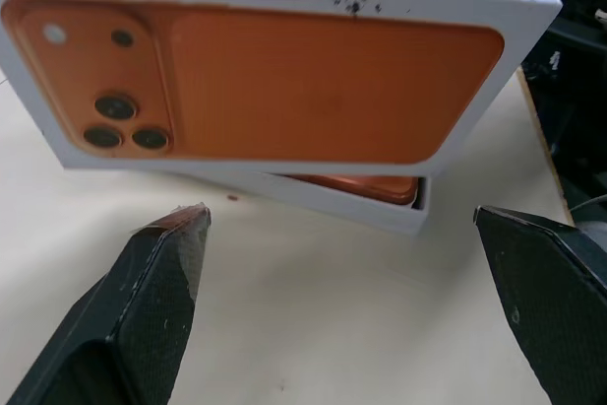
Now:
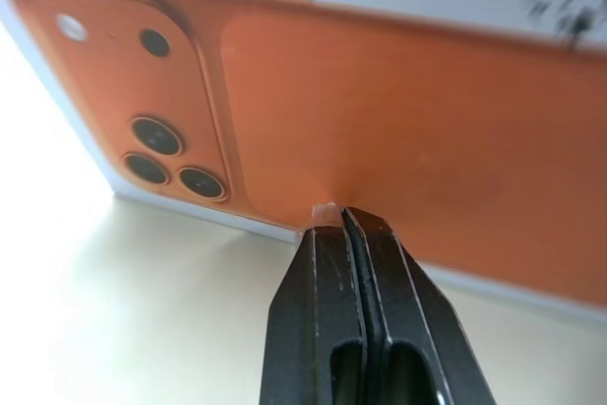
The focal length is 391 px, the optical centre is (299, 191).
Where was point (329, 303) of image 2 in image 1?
on the gripper
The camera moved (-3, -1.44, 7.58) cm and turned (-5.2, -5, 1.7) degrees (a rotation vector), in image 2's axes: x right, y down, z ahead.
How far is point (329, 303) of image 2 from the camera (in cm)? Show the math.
Same point in image 1: it moves with the camera, so can't triangulate
Estimated depth: about 6.1 cm
